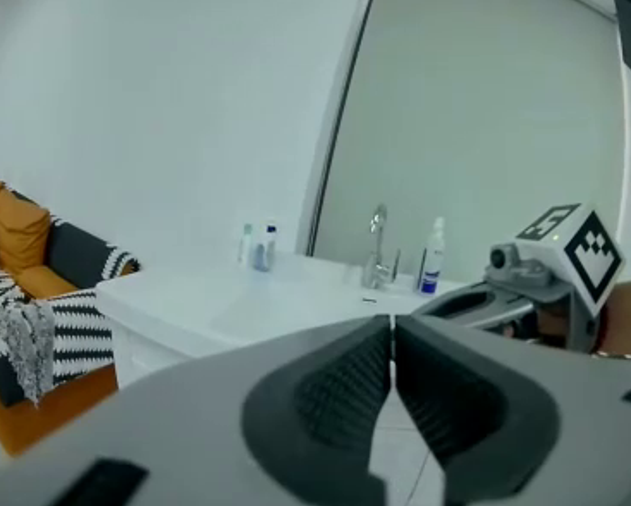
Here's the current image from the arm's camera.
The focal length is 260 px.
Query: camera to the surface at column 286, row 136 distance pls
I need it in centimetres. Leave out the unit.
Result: 82.0
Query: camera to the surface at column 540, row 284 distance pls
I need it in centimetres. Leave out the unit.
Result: 14.1
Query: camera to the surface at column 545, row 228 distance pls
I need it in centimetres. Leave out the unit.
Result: 15.1
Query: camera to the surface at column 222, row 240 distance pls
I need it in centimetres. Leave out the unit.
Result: 92.1
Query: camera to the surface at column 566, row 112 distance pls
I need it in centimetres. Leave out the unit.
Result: 71.7
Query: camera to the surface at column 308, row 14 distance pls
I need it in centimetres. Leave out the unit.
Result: 73.0
